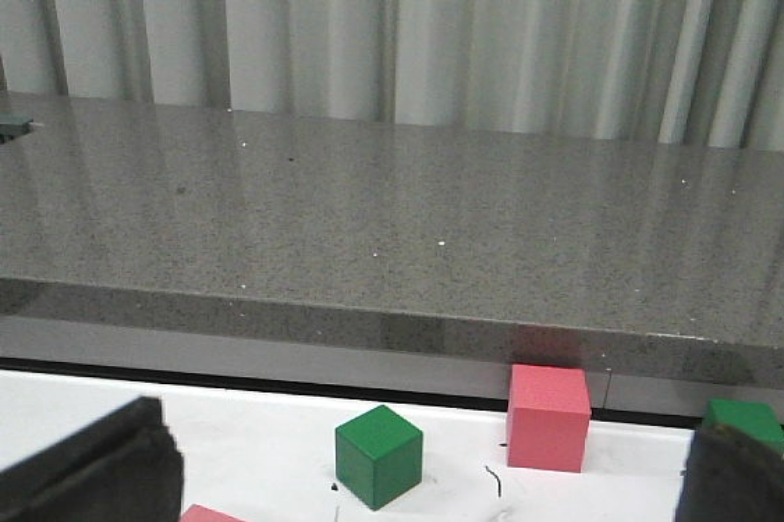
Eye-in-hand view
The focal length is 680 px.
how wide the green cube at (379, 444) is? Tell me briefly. Around 74 millimetres, I'd say.
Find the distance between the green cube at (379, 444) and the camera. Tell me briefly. About 494 millimetres.
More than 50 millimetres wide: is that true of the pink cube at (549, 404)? yes
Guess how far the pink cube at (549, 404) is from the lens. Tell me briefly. Somewhere near 528 millimetres.
